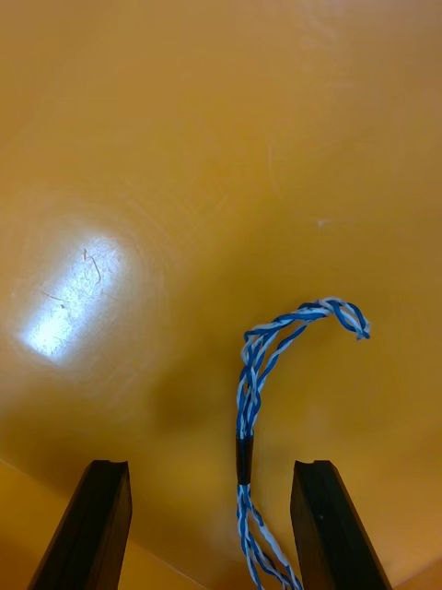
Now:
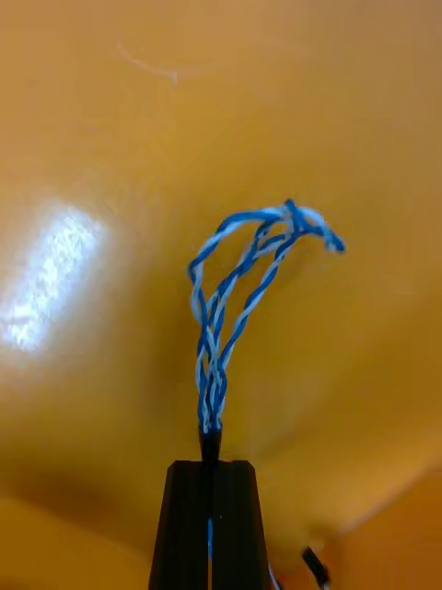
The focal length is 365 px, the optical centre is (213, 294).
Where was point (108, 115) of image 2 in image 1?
[264, 237]
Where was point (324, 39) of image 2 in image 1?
[430, 205]
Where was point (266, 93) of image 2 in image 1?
[383, 235]
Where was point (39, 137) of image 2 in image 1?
[209, 246]
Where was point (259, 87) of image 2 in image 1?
[378, 230]
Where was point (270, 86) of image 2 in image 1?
[386, 230]
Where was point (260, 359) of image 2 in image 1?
[343, 424]
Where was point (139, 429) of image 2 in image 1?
[231, 471]
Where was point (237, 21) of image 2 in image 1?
[370, 188]
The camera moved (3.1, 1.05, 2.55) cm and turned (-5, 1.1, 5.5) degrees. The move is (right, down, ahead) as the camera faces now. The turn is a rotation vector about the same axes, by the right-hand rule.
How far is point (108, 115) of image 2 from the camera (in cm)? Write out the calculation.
Same point in image 1: (264, 237)
Lens distortion: small
Without the rotation = (264, 237) rotated by (5, -1.1, -5.5) degrees = (250, 200)
Shift in x = 250 − 108 = 142 px
Pixels from centre = 250 − 213 = 37 px
Depth = (focal length × move right − pixels from centre × move ahead) ÷ shift = (365 × 3.1 − 37 × 2.55) ÷ 142 = (1131.5 − 94.35) ÷ 142 = 1037.15 ÷ 142 = 7.3 cm
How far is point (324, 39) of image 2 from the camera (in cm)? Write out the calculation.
Same point in image 1: (430, 205)
Lens distortion: too large to triangulate
Estimated depth ≈ 6.6 cm
